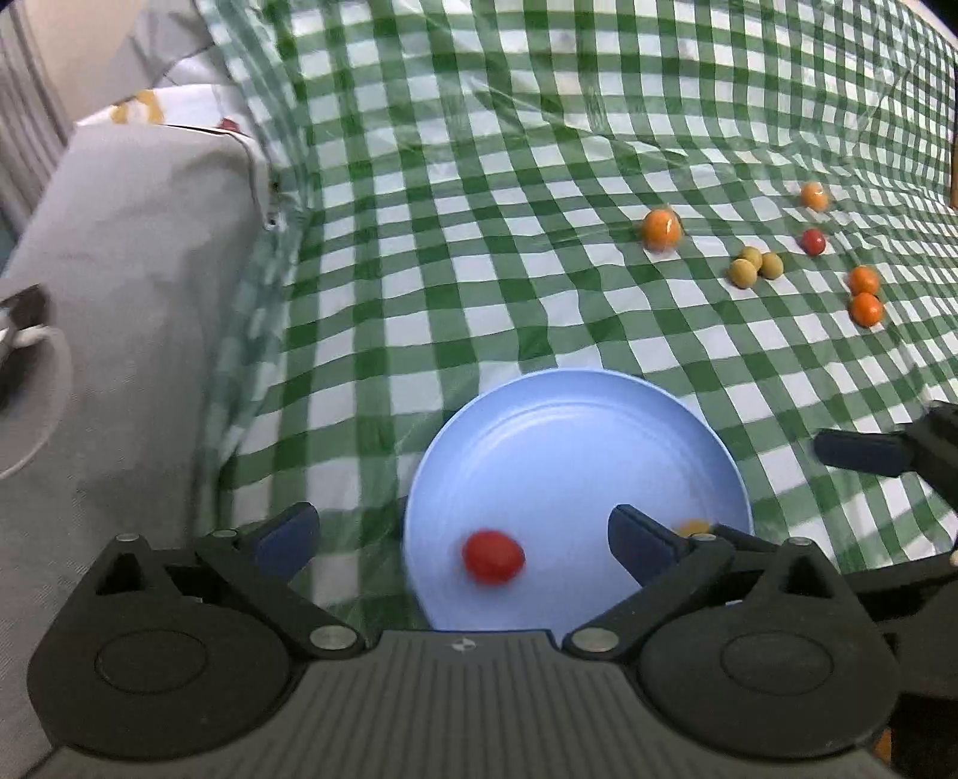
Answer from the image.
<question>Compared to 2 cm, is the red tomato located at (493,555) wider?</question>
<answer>Yes.</answer>
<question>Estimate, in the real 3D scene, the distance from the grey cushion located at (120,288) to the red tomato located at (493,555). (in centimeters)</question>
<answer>Estimated: 26.4 cm.</answer>
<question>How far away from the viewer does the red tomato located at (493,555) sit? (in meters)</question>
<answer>It's about 0.212 m away.</answer>
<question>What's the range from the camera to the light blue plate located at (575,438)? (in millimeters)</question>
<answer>Depth: 266 mm.</answer>
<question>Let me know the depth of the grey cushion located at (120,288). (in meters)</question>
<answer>It's 0.202 m away.</answer>
